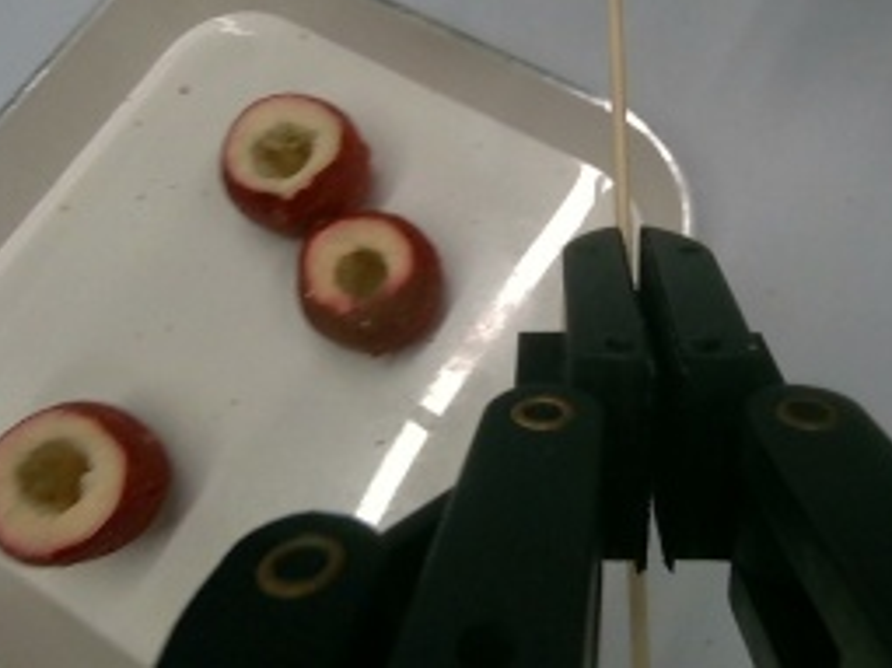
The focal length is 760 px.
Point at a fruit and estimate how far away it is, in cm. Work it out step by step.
Position in the image: (75, 466)
Edge pixels: (48, 411), (95, 554)
Size in pixels = √((95 − 48)² + (554 − 411)²) = 151 px
Real size ≈ 2.8 cm
Depth = focal length × real size ÷ size in pixels = 760 × 2.8 ÷ 151 = 14.1 cm
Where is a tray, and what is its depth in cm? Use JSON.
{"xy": [75, 278], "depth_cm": 17.2}
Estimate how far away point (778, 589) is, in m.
0.069
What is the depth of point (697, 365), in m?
0.075
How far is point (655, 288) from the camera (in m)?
0.090
